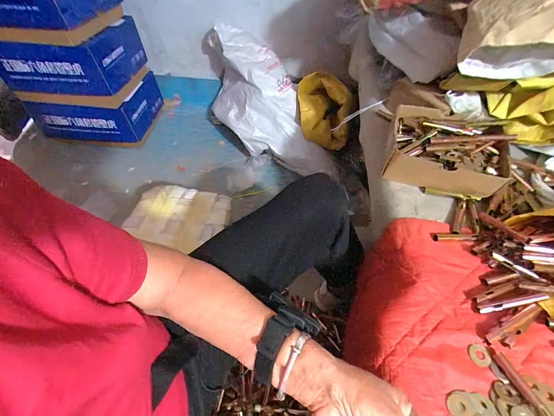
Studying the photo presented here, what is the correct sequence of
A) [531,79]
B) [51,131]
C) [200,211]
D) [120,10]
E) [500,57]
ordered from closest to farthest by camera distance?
[531,79] → [500,57] → [200,211] → [120,10] → [51,131]

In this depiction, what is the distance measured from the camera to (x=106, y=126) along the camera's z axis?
1.030 m

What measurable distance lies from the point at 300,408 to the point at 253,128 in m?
0.845

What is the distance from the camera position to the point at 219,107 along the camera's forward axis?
3.793 ft

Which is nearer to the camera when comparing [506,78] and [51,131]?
[506,78]

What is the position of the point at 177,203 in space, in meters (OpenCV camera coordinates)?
(-0.283, -0.012, 0.760)

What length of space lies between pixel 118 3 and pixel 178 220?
0.770 metres

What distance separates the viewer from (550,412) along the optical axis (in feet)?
0.940

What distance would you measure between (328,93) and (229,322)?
35.83 inches

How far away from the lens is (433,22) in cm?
59.7

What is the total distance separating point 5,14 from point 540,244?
4.363 ft

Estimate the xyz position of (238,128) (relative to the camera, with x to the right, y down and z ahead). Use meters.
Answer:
(-0.146, -0.298, 1.005)

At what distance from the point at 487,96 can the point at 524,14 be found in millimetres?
172

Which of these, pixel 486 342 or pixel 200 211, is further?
pixel 200 211

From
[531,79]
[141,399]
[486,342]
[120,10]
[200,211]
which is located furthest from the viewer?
[120,10]

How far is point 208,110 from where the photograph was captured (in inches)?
49.11

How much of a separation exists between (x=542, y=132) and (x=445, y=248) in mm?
343

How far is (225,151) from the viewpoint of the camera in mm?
1136

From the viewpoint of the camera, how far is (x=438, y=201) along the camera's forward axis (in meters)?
0.478

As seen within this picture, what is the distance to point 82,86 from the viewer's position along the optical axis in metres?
0.894

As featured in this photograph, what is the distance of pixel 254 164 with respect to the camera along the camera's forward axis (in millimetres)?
1056

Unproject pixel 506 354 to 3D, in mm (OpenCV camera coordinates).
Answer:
(279, 178, 325)
